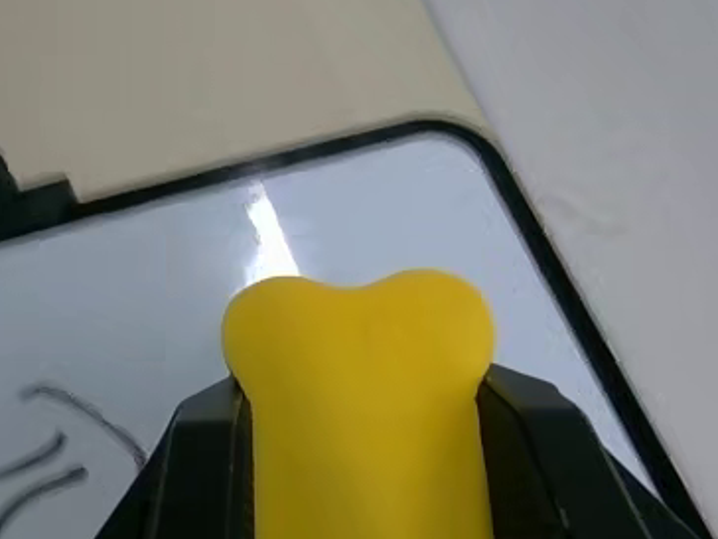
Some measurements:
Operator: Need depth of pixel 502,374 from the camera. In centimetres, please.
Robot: It's 9.8 centimetres away.
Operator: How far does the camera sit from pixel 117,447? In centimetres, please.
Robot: Estimated at 12.1 centimetres.
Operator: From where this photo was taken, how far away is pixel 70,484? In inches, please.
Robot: It's roughly 4.6 inches from the lens.
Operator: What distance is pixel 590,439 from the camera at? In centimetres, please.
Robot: About 8.1 centimetres.
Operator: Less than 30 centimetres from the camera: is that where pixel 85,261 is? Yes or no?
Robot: Yes.
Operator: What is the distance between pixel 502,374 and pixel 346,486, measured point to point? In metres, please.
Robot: 0.025 metres
